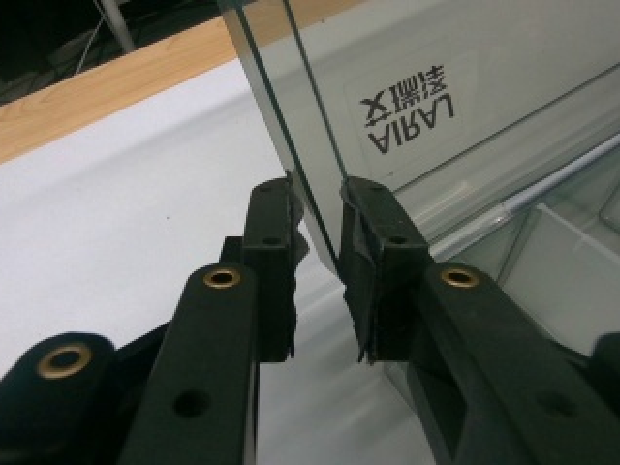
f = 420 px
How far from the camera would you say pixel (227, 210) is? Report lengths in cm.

17.2 cm

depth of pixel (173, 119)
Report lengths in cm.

21.3 cm

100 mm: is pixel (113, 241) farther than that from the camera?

yes

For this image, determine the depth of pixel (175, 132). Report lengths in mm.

206 mm

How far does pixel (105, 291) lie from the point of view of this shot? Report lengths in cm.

15.3 cm

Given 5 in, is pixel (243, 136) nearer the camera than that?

no

